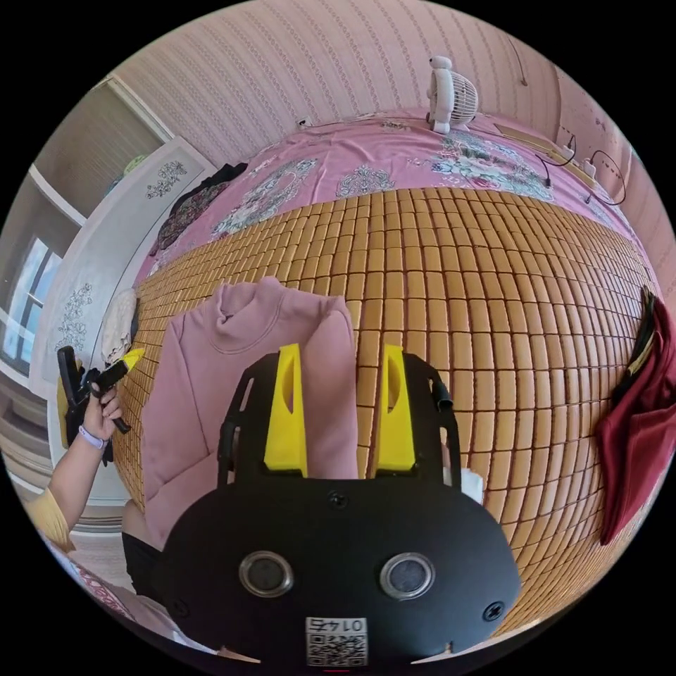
<question>Guess how far point (247, 236) is from the lens. [millimeters]</question>
<answer>372 millimetres.</answer>
<question>Work out how much farther point (217, 358) lies from the camera than point (367, 451) does. [millimeters]</question>
<answer>94 millimetres.</answer>
<question>Is the gap between the camera and point (350, 298) smaller than 500 millimetres?</question>
<answer>Yes.</answer>
